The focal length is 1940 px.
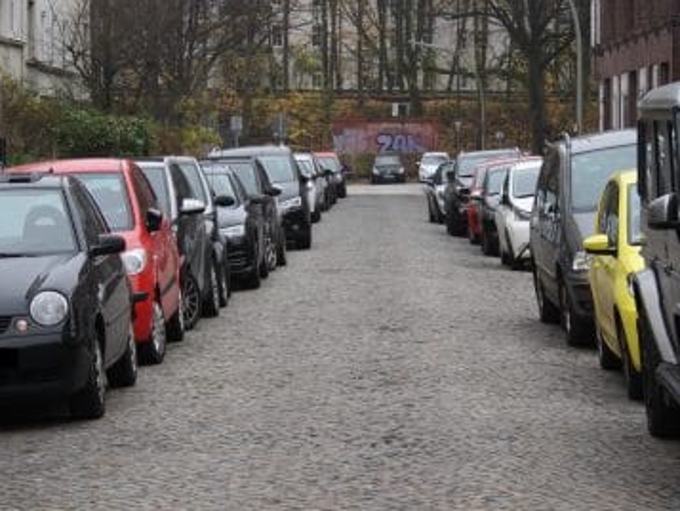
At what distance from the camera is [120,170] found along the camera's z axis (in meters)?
16.6

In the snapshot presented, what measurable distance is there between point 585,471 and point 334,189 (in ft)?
178

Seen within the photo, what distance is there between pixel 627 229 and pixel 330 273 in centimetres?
1384

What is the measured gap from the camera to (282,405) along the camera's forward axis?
1250cm

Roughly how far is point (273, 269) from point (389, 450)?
57.3 ft

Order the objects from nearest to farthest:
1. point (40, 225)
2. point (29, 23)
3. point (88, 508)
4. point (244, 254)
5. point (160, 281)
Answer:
point (88, 508) → point (40, 225) → point (160, 281) → point (244, 254) → point (29, 23)

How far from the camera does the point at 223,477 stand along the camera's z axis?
378 inches

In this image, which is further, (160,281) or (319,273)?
(319,273)

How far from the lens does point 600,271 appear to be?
1397cm

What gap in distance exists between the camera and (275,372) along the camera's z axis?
1452 centimetres

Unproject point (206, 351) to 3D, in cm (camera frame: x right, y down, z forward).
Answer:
(-112, 81, 1629)

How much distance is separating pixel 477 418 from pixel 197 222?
25.5 ft

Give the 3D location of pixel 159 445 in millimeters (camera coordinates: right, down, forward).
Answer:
(-1007, 1054, 10829)

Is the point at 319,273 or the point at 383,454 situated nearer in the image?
the point at 383,454

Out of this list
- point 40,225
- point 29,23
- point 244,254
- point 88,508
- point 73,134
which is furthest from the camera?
point 29,23

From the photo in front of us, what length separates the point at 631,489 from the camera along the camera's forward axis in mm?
9198

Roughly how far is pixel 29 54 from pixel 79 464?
51946 mm

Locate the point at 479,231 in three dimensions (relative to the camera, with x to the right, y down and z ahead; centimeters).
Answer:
(247, -42, 3447)

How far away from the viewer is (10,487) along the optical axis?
9533 millimetres

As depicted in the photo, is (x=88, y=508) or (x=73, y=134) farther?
(x=73, y=134)

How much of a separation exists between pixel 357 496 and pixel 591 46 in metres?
66.8

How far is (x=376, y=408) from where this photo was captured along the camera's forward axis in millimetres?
12234

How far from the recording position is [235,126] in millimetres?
62101
